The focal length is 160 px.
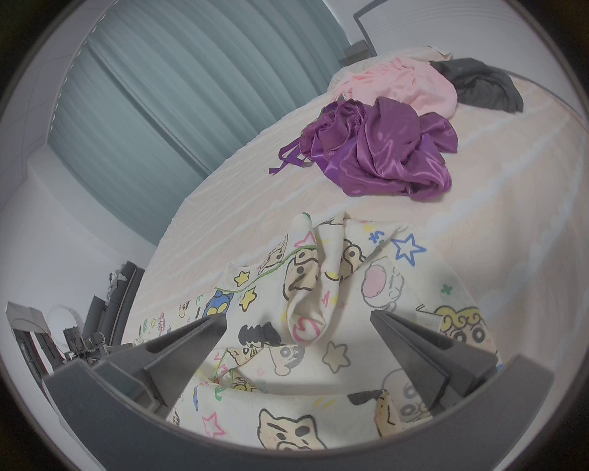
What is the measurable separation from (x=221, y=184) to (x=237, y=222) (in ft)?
1.357

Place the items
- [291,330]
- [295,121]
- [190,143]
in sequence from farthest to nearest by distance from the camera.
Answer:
1. [190,143]
2. [295,121]
3. [291,330]

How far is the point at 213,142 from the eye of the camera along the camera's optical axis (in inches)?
47.72

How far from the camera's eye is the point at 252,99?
1.019m

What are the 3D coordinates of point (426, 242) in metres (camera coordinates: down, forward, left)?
(0.005, 0.095, -0.096)

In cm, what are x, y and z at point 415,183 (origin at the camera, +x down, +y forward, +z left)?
(-4.8, 11.9, -11.0)

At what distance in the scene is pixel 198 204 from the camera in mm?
683

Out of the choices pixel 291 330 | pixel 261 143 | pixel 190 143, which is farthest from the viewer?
pixel 190 143

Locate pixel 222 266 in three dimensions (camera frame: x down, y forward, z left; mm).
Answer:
(49, 235, 112)

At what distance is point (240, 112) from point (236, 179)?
1036 millimetres

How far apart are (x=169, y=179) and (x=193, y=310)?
69.80 inches

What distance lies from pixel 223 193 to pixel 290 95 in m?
1.147

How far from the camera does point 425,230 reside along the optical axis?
111 millimetres

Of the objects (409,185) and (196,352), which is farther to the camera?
(409,185)

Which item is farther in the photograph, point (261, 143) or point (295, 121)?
point (261, 143)

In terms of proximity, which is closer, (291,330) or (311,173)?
(291,330)

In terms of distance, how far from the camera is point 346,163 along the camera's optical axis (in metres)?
0.171

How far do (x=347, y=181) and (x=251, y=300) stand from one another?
0.516ft

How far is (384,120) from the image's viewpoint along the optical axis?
0.143m

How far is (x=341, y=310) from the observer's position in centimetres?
11.4

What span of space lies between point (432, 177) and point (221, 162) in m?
1.622

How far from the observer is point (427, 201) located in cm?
12.2

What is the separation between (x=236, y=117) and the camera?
1.099 m
